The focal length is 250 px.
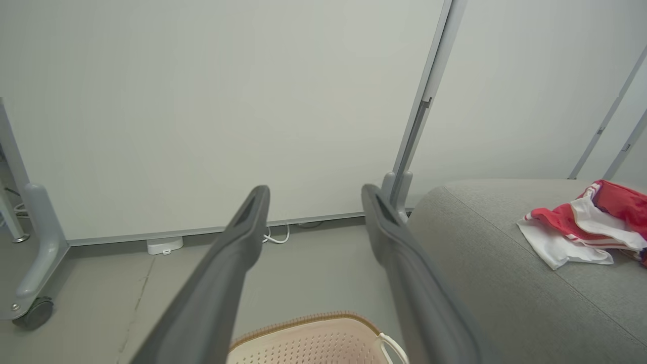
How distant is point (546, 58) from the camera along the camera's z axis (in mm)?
830

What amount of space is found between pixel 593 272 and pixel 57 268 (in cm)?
112.5

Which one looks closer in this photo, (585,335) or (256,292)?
(585,335)

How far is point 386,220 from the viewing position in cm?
8.0

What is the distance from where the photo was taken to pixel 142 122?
52.9 centimetres

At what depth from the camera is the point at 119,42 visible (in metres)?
0.453

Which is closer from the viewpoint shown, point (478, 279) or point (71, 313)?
point (478, 279)

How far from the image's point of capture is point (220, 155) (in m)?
0.623

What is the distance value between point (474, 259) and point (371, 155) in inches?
16.47

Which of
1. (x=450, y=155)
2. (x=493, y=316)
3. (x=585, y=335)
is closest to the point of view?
(x=585, y=335)

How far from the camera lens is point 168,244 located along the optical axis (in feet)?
2.298

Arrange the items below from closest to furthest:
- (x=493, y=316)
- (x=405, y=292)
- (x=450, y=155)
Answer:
(x=405, y=292), (x=493, y=316), (x=450, y=155)

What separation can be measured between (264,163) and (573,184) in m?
0.888

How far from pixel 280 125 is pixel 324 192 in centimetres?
27.1

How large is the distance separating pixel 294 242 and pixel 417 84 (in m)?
0.629

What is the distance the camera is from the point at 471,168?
38.91 inches

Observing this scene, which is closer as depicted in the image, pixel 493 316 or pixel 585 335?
pixel 585 335

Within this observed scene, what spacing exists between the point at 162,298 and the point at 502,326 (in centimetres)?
71.7

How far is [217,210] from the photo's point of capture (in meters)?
0.694

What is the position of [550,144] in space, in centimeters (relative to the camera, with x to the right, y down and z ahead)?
(102.2, -13.3, 107.5)

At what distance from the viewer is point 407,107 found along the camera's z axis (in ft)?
2.479

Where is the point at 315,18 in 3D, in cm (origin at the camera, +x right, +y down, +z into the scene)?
(-1.9, -35.6, 55.5)

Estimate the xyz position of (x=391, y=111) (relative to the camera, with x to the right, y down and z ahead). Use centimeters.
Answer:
(20.6, -19.0, 74.2)
